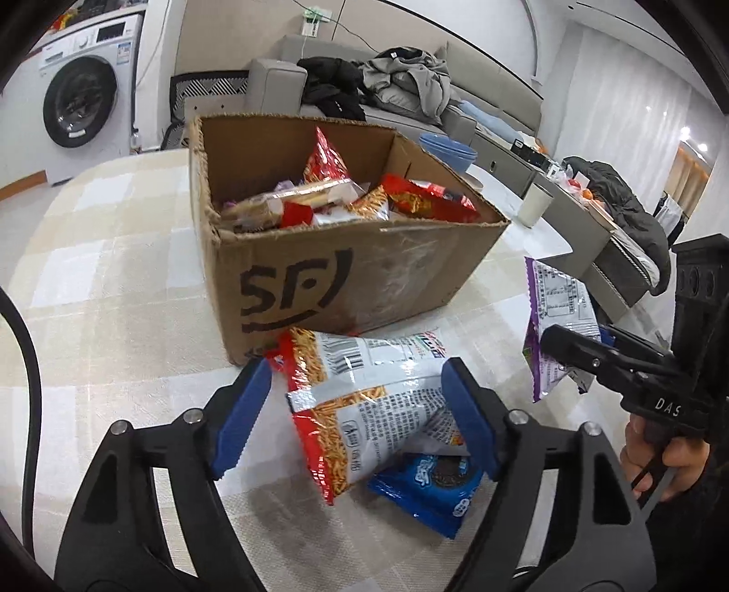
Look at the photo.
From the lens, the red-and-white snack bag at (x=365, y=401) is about 0.125 meters away.
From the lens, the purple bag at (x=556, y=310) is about 0.172 meters away.
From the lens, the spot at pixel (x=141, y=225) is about 0.272 meters away.
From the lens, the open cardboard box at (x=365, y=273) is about 0.181 meters away.
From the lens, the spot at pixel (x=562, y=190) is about 1.250 meters away.
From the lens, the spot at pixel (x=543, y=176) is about 1.353 meters away.
